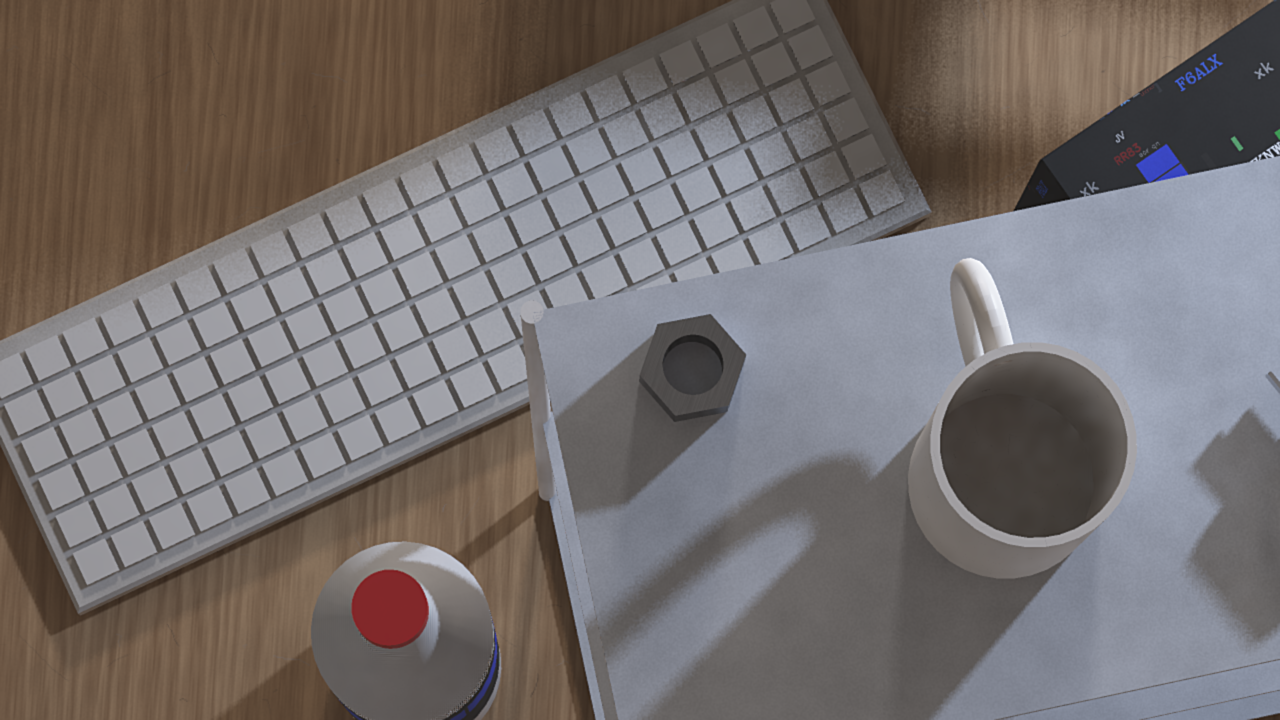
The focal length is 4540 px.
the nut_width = 3 cm.
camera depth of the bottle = 178 cm.
